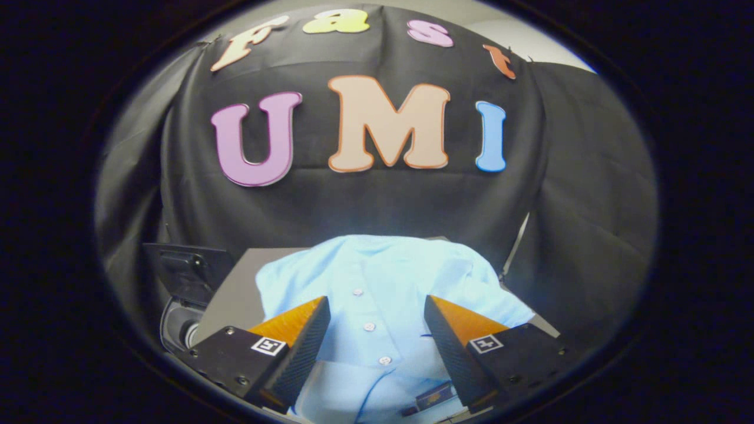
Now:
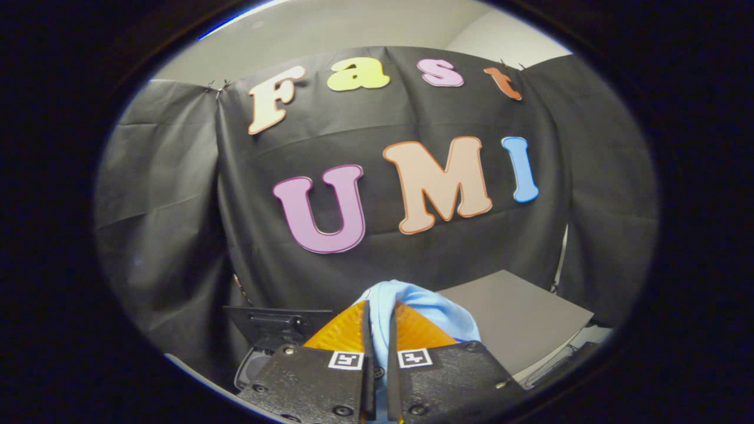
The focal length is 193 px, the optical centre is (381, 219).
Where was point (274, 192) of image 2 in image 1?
[212, 120]
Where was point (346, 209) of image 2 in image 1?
[276, 137]
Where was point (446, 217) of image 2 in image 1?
[389, 161]
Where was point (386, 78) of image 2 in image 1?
[366, 25]
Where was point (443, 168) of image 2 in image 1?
[396, 108]
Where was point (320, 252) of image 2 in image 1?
[243, 184]
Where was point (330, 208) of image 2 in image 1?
[261, 136]
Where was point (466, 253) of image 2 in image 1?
[405, 210]
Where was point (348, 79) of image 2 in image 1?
[326, 24]
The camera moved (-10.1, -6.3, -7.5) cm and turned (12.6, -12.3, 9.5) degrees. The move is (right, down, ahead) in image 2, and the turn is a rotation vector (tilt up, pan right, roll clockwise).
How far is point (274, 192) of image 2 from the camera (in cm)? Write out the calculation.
Match in image 1: (212, 120)
Lens distortion: too large to triangulate
Estimated depth ≈ 56.7 cm
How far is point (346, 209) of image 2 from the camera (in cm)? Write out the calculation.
Match in image 1: (276, 137)
Lens distortion: too large to triangulate
Estimated depth ≈ 57.6 cm
